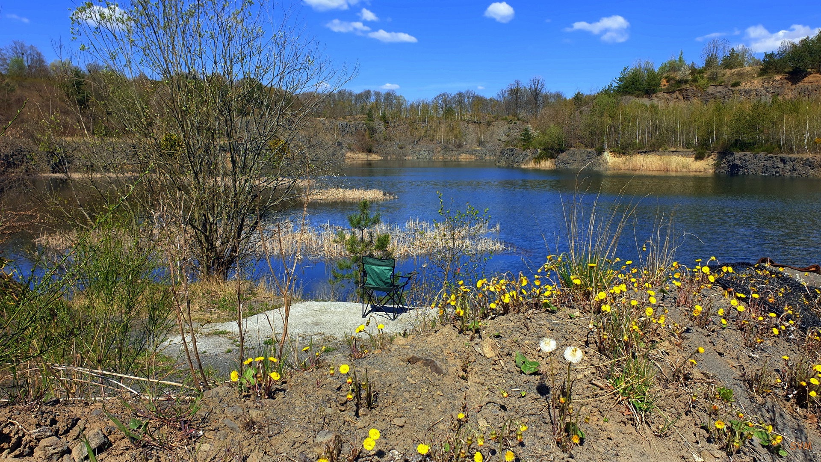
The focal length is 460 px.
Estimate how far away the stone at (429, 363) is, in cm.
308.8
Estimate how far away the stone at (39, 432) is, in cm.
214.8
